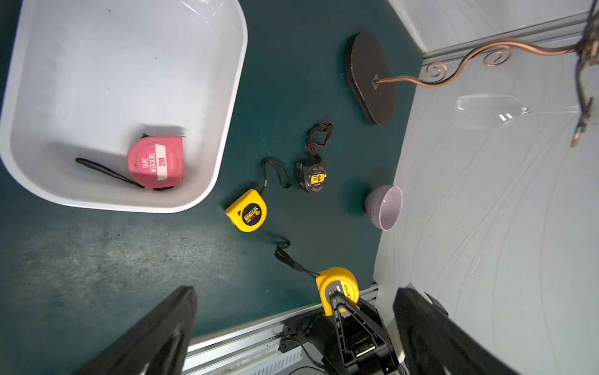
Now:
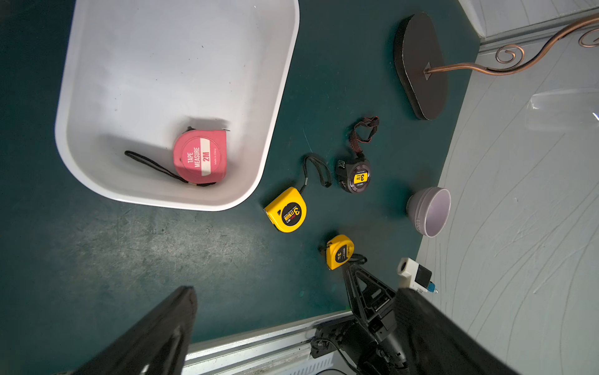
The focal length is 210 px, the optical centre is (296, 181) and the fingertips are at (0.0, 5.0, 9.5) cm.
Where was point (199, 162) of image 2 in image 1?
[154, 168]
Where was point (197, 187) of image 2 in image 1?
[153, 191]
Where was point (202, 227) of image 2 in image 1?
[160, 231]
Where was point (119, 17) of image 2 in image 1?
[66, 30]
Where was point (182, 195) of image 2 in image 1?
[137, 199]
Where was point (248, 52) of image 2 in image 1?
[203, 64]
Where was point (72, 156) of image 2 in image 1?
[16, 163]
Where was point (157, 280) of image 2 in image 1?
[113, 285]
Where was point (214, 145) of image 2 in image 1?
[170, 150]
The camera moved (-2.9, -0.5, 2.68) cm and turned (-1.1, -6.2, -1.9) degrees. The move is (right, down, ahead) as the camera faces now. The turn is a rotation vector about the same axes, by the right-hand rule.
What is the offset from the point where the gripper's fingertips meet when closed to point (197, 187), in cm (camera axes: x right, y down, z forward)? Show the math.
Match in image 1: (153, 191)
Lens distortion: small
Corrected for the turn = (153, 191) rotated by (1.1, 6.2, 1.9) degrees = (184, 182)
Parallax in x = 184 - 197 = -13 px
Pixels from centre = 184 - 296 = -112 px
Depth = (focal length × move right - pixels from centre × move ahead) / parallax = (210 × (-2.9) - (-112) × 2.68) / (-13) = (-609 - (-300.16)) / (-13) = -308.84 / (-13) = 23.8 cm
Right of the camera = (x - centre x) × depth / focal length = (197 - 296) × 23.8 / 210 = -11.2 cm
Down from the camera = (y - centre y) × depth / focal length = (187 - 181) × 23.8 / 210 = 0.7 cm
From the fingertips = (right, down, depth) - fingertips = (-11.2, 0.7, 23.8) - (0.0, 5.0, 9.5) = (-11.2, -4.3, 14.3) cm
Between the fingers? no
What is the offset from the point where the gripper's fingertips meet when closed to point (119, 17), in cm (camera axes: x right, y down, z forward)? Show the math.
Match in image 1: (66, 30)
Lens distortion: small
Corrected for the turn = (66, 30) rotated by (1.1, 6.2, 1.9) degrees = (113, 33)
Parallax in y = 33 - 17 = 16 px
Pixels from centre = 33 - 181 = -148 px
Depth = (focal length × move down - pixels from centre × move ahead) / parallax = (210 × (-0.5) - (-148) × 2.68) / 16 = (-105 - (-396.64)) / 16 = 291.64 / 16 = 18.2 cm
Right of the camera ≈ -15.4 cm
Down from the camera ≈ -13.4 cm
From the fingertips = (right, down, depth) - fingertips = (-15.4, -13.4, 18.2) - (0.0, 5.0, 9.5) = (-15.4, -18.4, 8.7) cm
Between the fingers? no
